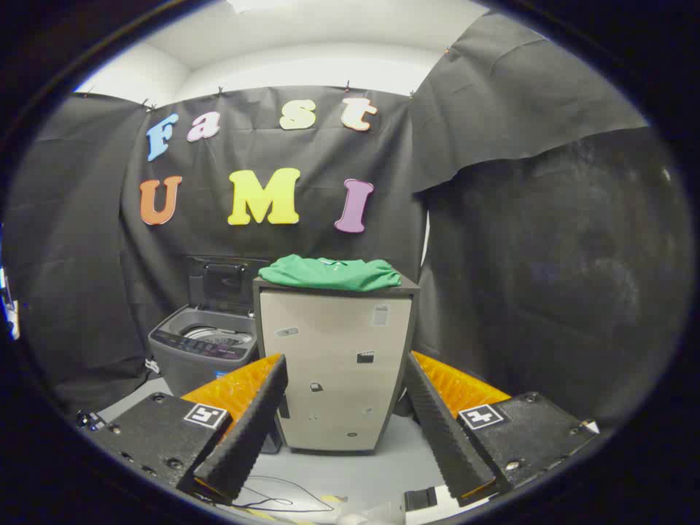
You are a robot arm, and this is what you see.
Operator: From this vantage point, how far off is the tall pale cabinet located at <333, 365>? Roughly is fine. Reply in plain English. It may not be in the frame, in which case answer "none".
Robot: I'd estimate 55 cm.
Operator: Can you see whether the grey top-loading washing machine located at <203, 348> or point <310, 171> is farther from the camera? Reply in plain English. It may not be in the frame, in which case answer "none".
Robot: point <310, 171>
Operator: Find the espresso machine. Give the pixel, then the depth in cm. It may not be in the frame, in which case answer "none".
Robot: none
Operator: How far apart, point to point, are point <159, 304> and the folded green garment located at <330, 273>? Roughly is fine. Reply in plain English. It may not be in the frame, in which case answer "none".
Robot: Best guess: 124 cm.
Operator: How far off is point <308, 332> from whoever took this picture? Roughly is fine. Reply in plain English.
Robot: Depth: 53 cm.
